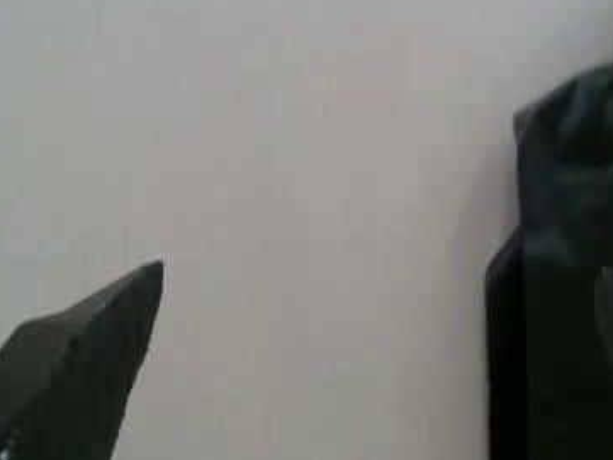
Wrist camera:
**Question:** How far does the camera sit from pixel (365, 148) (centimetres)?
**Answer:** 44.5

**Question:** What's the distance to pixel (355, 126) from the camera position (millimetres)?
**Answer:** 444

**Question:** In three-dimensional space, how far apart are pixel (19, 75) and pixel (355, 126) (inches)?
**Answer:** 10.6

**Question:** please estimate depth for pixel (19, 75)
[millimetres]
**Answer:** 453

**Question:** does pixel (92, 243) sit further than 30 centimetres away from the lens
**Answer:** yes

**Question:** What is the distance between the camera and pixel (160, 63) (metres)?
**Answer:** 0.447

